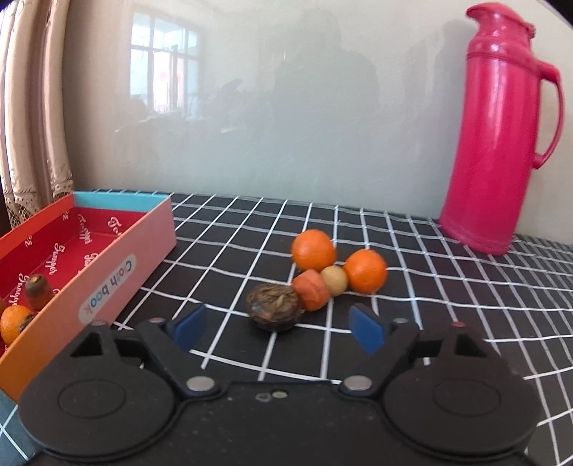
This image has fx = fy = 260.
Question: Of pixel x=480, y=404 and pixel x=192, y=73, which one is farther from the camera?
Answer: Pixel x=192, y=73.

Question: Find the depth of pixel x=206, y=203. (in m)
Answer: 0.397 metres.

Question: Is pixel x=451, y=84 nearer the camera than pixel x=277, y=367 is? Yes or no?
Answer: no

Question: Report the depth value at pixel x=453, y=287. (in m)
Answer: Pixel x=453, y=287 sits about 0.238 metres away.

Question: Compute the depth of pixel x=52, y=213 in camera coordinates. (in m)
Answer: Pixel x=52, y=213 sits about 0.242 metres away.

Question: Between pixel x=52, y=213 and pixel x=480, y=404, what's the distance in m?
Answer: Around 0.395 metres, point to point.

